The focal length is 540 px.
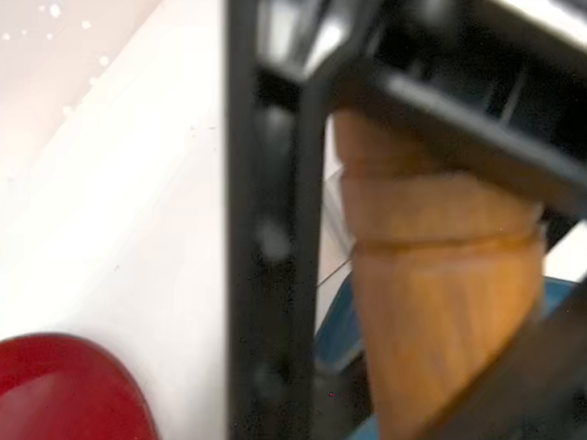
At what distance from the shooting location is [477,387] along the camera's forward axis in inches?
2.56

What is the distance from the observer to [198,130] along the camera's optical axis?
0.532m

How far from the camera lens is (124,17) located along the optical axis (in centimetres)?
72.5

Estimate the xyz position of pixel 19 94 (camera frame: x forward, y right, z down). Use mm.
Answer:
(628, -296, -125)

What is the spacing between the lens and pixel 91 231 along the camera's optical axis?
0.503 m

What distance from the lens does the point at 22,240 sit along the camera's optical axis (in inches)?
21.14

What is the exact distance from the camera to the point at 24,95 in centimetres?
63.2

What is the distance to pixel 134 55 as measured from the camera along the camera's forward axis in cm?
67.7

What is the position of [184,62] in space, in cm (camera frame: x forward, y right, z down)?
(62.1, -11.7, -15.9)

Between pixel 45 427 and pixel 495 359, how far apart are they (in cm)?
38.8

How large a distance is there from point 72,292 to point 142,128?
0.599ft

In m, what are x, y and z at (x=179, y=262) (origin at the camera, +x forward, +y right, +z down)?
(0.432, -0.088, 0.033)

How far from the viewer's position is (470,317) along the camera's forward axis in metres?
0.064

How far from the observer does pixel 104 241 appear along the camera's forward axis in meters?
0.486
